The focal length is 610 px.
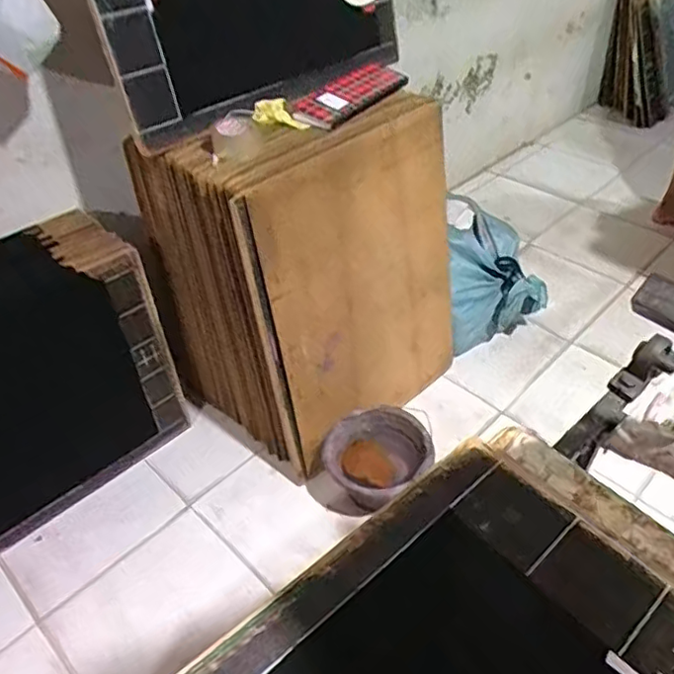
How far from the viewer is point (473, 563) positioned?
60.3 cm

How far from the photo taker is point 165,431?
167.4 centimetres

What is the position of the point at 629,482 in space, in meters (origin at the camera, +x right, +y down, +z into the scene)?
(0.773, 0.386, 1.605)

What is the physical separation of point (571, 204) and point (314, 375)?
1.709m

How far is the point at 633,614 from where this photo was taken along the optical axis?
57.6 centimetres

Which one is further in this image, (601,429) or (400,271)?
(400,271)

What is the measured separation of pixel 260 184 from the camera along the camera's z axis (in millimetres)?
1129

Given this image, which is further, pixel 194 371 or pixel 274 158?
pixel 194 371

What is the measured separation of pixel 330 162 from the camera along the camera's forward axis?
48.28 inches

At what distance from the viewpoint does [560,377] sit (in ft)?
6.199

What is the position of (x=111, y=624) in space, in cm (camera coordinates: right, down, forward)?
(-51.0, 64.9, 137.0)

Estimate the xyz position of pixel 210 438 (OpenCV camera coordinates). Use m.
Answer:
(-0.354, 0.282, 1.690)

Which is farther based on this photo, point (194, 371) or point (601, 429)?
point (194, 371)

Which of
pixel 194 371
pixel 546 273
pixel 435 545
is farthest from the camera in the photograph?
pixel 546 273

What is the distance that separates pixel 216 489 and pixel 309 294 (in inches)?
23.50

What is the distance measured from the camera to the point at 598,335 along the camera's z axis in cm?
194.5

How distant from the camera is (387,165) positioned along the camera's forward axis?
4.418 feet

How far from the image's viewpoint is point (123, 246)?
1.352 metres

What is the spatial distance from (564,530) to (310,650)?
290 mm

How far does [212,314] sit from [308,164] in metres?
0.542

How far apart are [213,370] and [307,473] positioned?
15.79 inches

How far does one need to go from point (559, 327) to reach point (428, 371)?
55.2 centimetres

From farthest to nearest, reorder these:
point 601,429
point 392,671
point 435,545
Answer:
point 601,429
point 435,545
point 392,671
